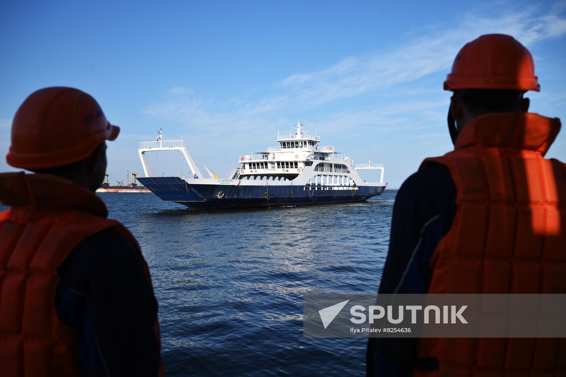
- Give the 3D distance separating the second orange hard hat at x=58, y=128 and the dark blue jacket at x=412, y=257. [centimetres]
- approx 96 centimetres
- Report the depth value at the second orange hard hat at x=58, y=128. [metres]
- The depth is 1.20 metres.
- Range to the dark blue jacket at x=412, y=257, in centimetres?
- Estimated at 126 centimetres.
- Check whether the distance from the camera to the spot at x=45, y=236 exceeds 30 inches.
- Yes.
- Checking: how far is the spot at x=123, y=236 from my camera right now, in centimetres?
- 120 centimetres, roughly.
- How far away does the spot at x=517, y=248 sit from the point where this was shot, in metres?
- It's 1.21 metres away.
